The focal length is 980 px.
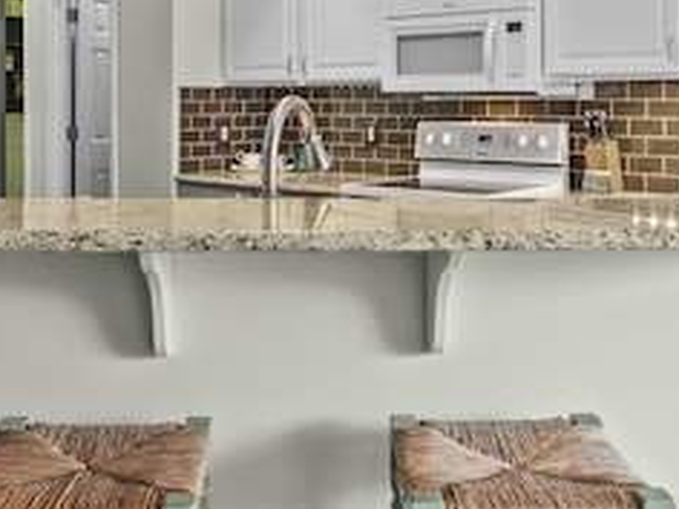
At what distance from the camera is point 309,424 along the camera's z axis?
168 cm

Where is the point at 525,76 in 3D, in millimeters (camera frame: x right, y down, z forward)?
(724, -703, 3797)

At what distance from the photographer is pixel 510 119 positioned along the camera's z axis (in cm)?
434

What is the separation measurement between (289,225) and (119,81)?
397 cm

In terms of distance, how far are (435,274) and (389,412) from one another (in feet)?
0.83

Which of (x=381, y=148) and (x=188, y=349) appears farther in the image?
(x=381, y=148)

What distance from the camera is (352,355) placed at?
1.66 m

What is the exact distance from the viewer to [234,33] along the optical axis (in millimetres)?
4878

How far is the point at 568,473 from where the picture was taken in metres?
1.42

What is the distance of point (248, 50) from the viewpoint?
15.8 ft

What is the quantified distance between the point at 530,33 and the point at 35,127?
3.17 metres

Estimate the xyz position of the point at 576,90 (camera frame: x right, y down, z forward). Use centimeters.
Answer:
(95, -67, 391)

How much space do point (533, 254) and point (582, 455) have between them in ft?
1.12

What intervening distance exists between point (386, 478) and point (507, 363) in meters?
0.28

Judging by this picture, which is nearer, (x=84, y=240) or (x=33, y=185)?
(x=84, y=240)

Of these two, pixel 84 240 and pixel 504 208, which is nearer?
pixel 84 240

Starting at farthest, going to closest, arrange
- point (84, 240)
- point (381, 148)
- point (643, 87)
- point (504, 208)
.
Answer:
point (381, 148), point (643, 87), point (504, 208), point (84, 240)

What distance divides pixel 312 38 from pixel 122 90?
1.17 m

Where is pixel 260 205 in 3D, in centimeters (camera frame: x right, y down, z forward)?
(-14, -9, 167)

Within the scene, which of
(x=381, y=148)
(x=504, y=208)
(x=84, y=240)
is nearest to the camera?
(x=84, y=240)

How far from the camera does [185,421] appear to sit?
1.64 metres

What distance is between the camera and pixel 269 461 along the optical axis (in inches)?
66.4

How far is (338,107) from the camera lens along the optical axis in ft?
16.3
